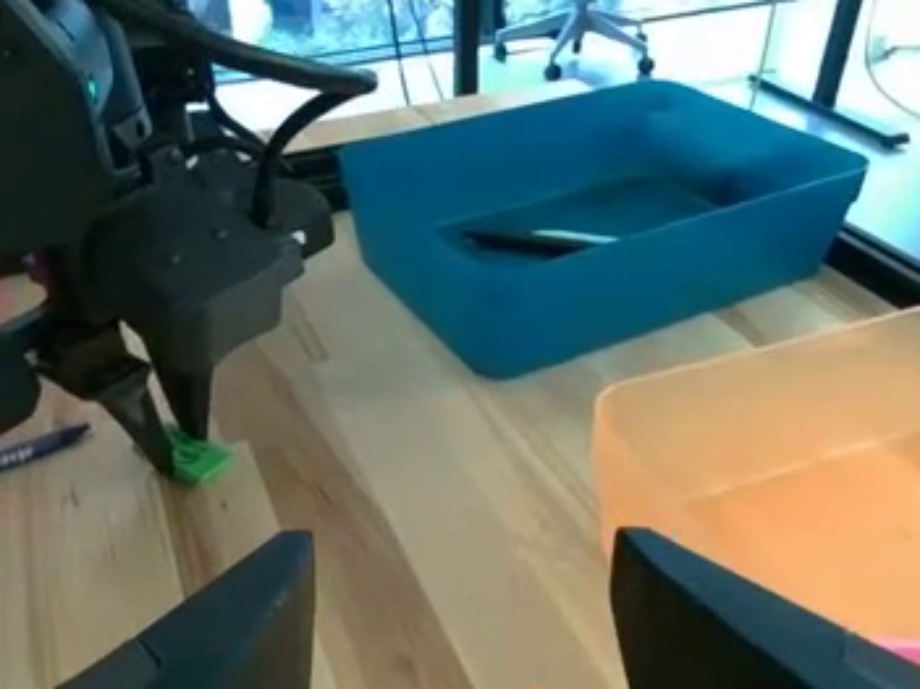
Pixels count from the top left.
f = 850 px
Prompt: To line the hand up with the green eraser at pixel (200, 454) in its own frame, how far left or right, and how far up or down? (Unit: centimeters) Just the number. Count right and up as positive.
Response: -10.0, -9.8

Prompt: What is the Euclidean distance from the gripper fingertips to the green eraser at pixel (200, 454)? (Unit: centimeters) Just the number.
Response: 30.2

